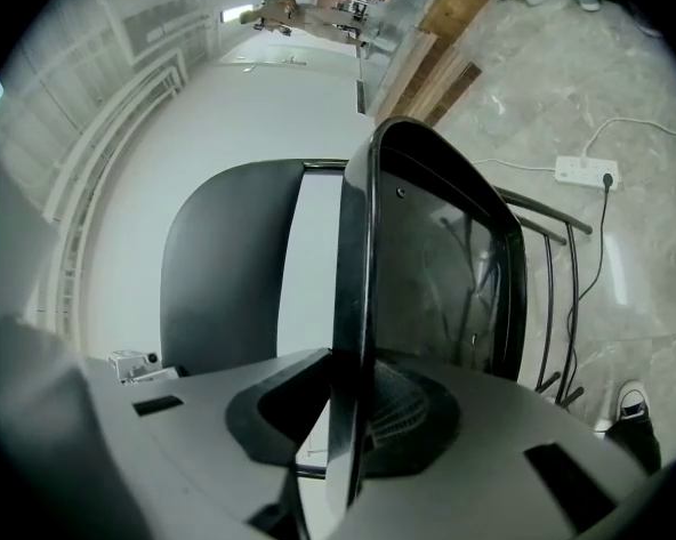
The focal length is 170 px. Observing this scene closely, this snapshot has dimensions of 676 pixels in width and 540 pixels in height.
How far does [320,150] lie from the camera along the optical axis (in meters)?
1.211

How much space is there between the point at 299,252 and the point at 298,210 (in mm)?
291

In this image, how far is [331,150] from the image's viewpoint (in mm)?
1232

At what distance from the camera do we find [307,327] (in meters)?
0.995

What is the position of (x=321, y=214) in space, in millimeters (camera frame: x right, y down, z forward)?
(-113, -378, 1125)

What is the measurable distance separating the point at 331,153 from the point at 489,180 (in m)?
1.127

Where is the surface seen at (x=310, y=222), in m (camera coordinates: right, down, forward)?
(-0.185, -0.316, 1.100)

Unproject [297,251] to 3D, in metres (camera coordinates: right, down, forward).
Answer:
(-0.253, -0.114, 1.055)

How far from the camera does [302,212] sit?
1097mm

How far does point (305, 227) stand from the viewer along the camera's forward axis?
1089mm

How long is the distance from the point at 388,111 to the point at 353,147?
46.2 cm

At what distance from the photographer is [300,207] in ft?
3.602

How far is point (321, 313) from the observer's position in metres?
1.027

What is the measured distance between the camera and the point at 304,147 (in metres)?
1.183

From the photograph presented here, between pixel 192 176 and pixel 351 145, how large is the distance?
1.302 m

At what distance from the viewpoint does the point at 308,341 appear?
3.224ft
